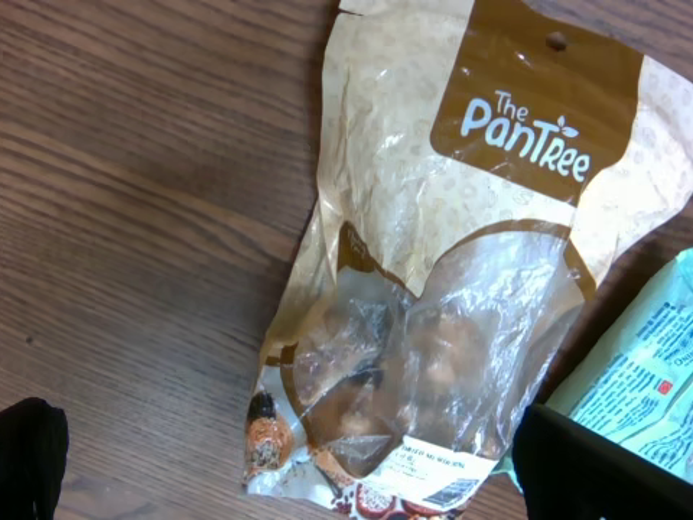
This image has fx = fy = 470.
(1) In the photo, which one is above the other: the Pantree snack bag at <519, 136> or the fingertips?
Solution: the Pantree snack bag at <519, 136>
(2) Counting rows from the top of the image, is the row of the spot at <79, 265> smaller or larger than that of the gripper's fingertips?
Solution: smaller
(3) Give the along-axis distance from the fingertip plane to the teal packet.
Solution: 7.4 cm
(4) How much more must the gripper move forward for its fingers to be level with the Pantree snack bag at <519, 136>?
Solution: 8.9 cm
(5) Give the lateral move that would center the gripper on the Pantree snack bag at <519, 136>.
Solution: right 8.1 cm
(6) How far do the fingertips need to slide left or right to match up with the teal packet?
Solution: right 14.9 cm
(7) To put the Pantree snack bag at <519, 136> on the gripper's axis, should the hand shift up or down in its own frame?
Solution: up
